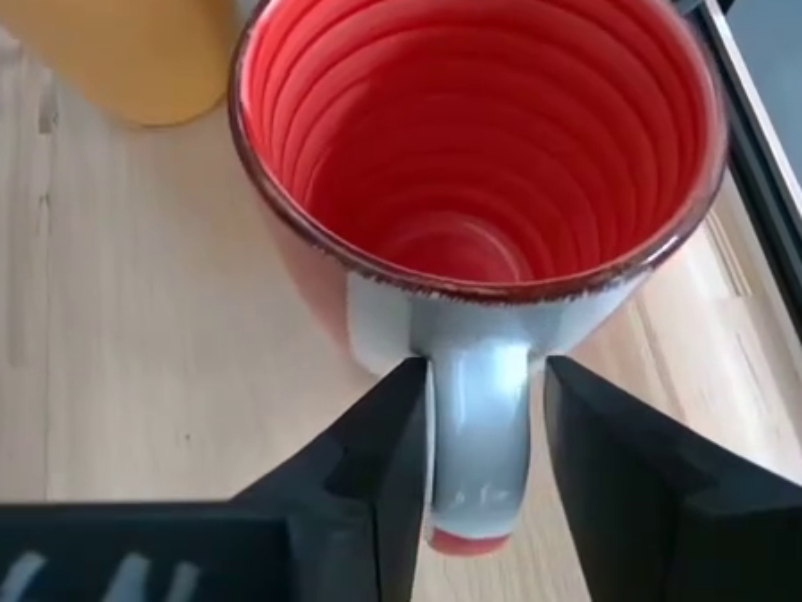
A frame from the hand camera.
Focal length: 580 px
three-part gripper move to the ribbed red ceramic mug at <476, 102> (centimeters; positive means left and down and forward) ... [0.0, -4.6, 7.0]
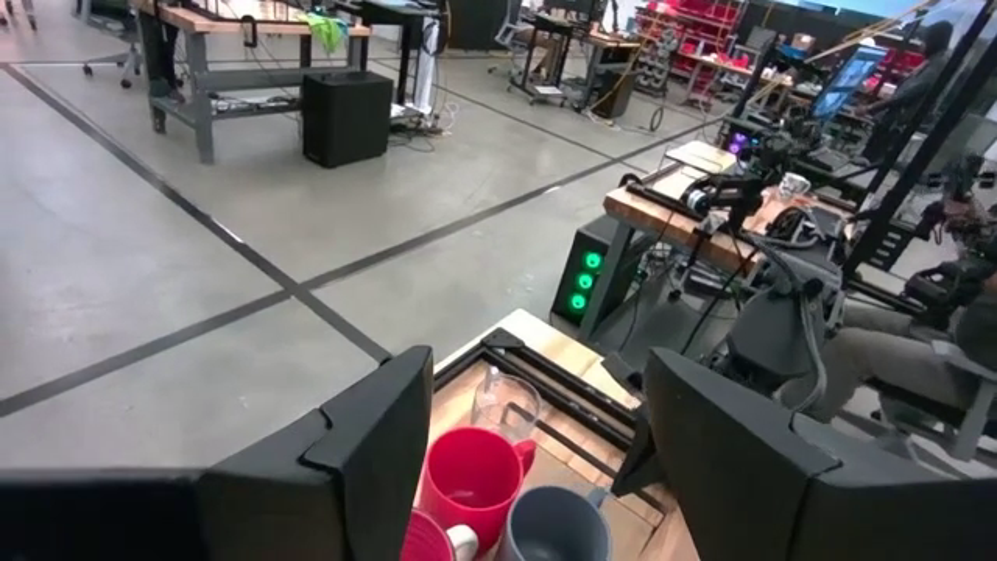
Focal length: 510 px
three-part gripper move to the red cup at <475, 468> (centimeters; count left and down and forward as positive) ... [3.6, 27.5, 29.9]
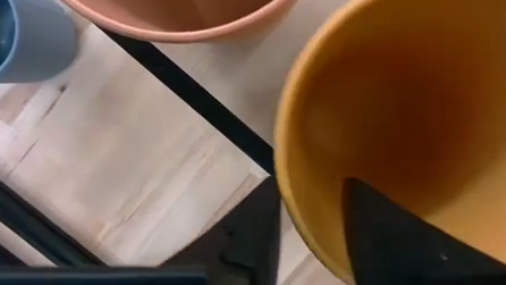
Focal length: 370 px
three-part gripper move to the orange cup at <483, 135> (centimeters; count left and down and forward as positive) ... [-6.5, -0.7, 3.3]
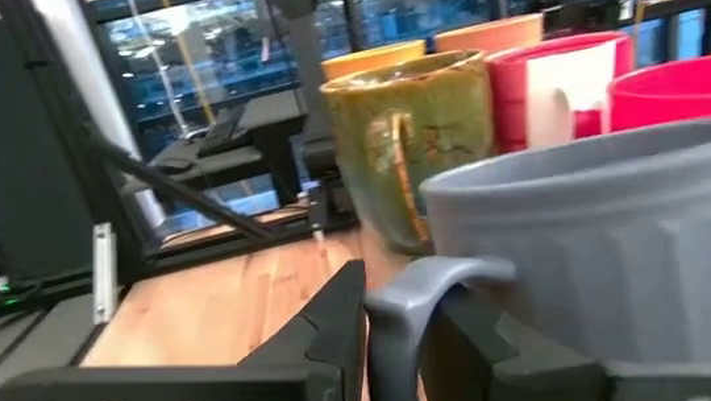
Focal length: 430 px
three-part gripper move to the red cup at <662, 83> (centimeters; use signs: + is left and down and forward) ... [-14.5, -3.7, 12.3]
